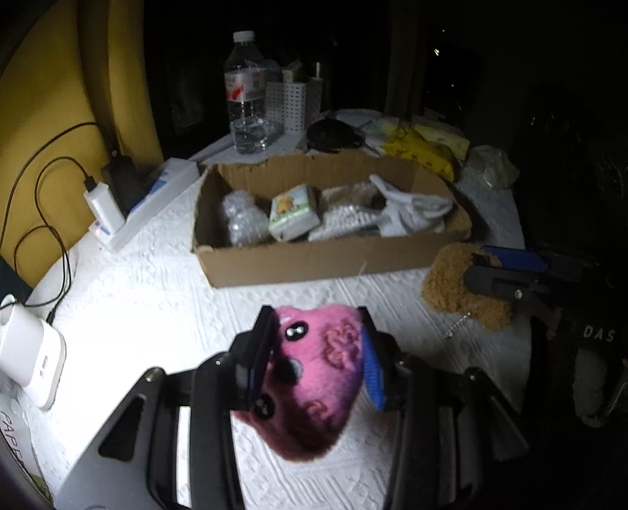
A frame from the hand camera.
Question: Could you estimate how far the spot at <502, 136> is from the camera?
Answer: 54in

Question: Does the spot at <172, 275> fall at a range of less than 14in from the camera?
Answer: yes

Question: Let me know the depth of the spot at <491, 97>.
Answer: 48in

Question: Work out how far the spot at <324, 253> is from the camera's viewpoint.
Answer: 7in

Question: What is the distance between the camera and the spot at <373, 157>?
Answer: 11in

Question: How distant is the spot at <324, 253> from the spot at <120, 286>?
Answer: 9in

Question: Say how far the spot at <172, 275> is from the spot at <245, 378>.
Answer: 8in

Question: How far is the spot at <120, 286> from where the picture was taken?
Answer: 8in

